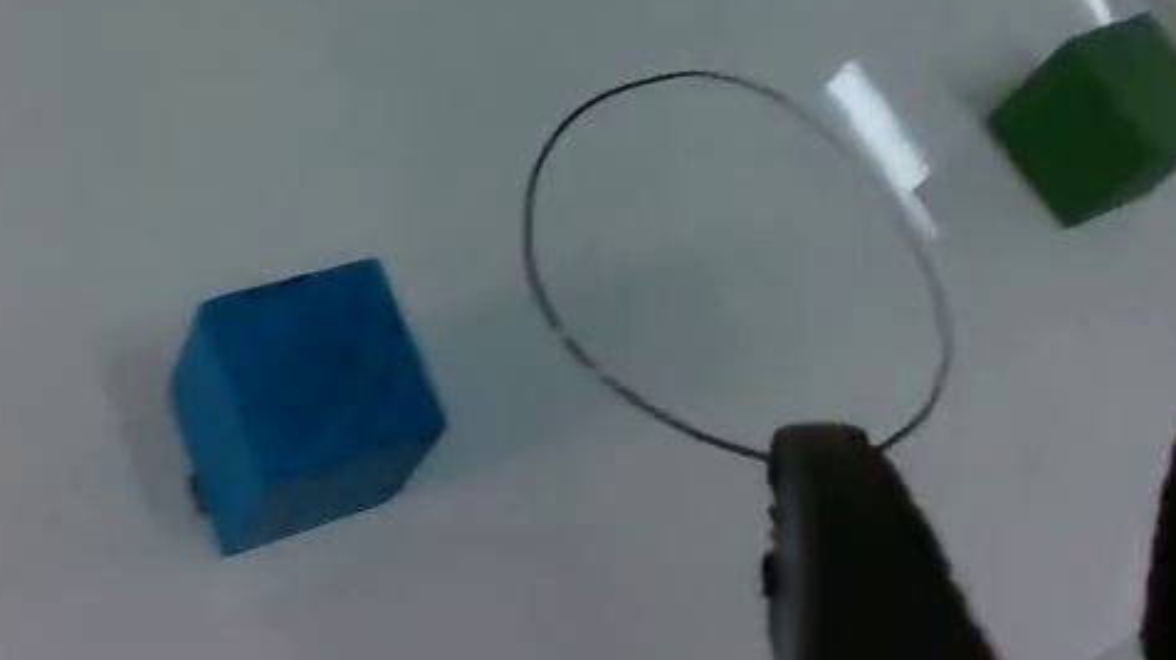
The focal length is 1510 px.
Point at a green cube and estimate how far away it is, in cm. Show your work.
Pixel: (1100, 117)
Opposite edges: (1052, 55), (1158, 182)
Apparent size = sqrt((1158 - 1052)^2 + (182 - 55)^2) = 165 px
Actual size: about 5.5 cm
Distance = focal length * actual size / apparent size = 1510 * 5.5 / 165 = 50.3 cm
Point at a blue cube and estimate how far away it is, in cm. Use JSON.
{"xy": [307, 399], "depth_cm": 35.9}
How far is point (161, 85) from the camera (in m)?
0.467
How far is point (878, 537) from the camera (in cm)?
9.7
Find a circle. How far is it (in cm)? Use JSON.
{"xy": [735, 258], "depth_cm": 49.3}
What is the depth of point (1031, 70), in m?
0.593
